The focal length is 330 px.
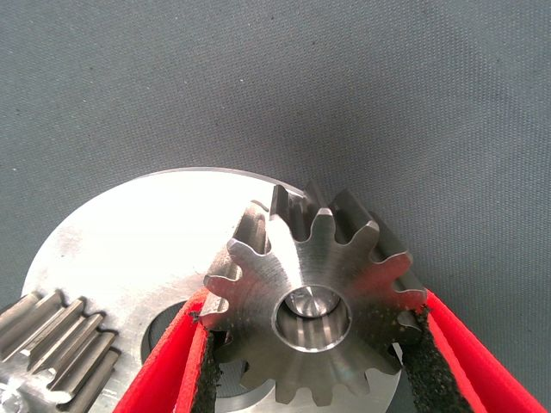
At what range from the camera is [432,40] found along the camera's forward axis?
97 millimetres

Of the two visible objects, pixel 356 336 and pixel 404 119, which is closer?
pixel 356 336

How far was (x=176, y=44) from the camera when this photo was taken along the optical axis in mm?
99

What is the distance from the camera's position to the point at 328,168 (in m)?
0.108

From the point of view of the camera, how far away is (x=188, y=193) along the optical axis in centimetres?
10.5

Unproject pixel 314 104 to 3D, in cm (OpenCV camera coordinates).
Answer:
(1.1, -3.0, 10.3)

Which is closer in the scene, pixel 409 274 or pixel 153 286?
pixel 409 274

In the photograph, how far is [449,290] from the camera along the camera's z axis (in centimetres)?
12.0

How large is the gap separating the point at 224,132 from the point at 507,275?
0.112 m

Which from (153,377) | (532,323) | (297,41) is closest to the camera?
(153,377)

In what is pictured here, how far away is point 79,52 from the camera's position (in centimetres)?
10.0

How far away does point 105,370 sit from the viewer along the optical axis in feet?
0.367

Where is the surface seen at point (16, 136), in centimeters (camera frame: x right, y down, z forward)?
(-8.7, -2.2, 10.8)

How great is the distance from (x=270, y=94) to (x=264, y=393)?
0.358ft

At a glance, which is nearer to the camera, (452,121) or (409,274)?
(409,274)

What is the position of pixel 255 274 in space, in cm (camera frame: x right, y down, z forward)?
(-0.5, 1.5, 6.9)

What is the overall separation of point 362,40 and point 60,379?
13.5cm

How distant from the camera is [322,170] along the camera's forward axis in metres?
0.109

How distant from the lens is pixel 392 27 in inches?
3.79

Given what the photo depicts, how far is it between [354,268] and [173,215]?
0.209ft

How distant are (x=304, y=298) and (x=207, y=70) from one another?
73mm

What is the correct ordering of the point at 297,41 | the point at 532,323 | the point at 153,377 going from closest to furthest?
the point at 153,377
the point at 297,41
the point at 532,323

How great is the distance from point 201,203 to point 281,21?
60mm
